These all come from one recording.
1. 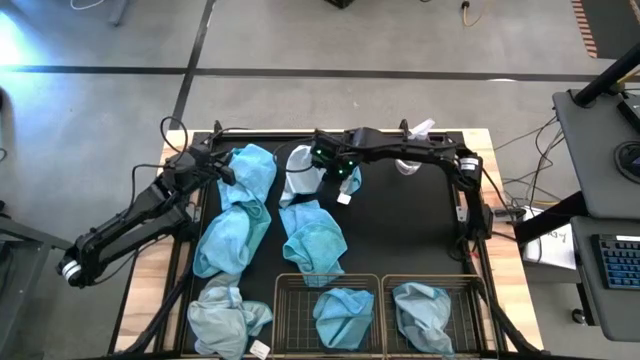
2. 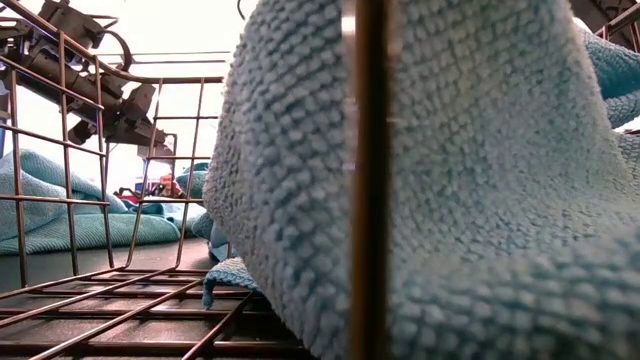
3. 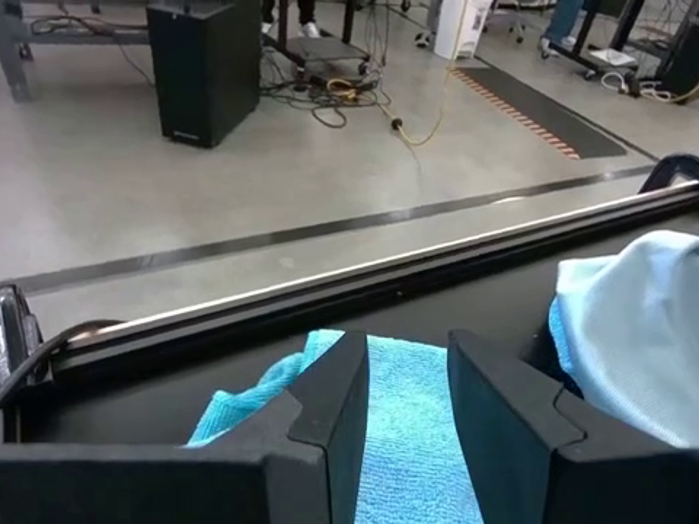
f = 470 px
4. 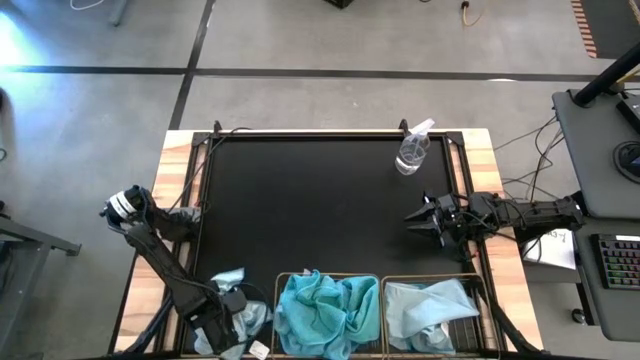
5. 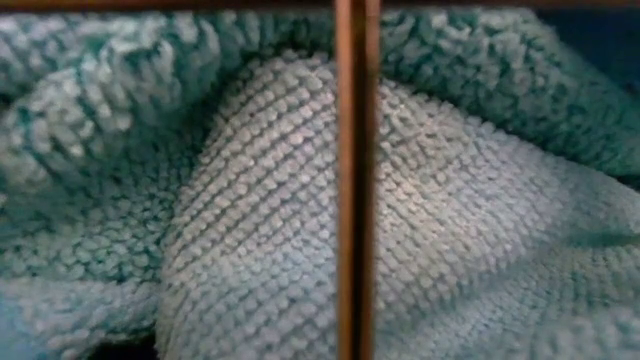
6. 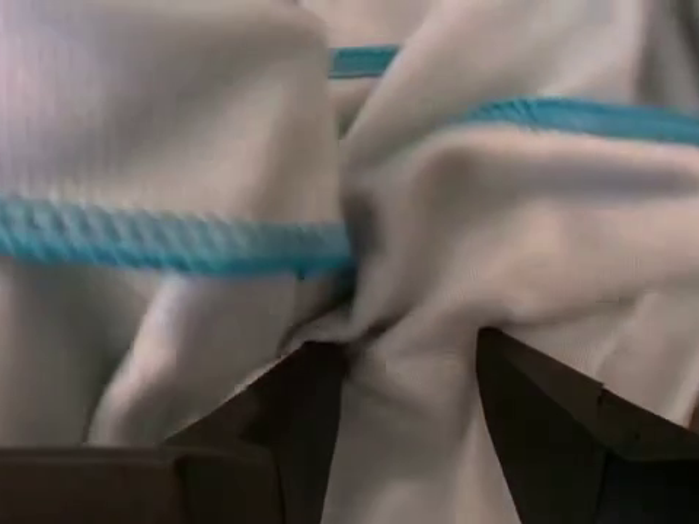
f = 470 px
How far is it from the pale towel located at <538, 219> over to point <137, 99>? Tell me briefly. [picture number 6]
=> Somewhere around 0.08 meters.
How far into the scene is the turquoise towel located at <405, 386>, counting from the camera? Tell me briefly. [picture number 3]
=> Looks like 0.24 meters.
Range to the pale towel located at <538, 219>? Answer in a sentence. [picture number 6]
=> It's about 0.10 meters away.
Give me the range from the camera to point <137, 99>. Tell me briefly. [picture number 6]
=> Around 0.08 meters.
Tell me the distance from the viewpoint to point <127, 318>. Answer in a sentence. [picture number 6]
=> It's about 0.10 meters away.
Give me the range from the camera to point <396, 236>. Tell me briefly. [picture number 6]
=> Maybe 0.10 meters.
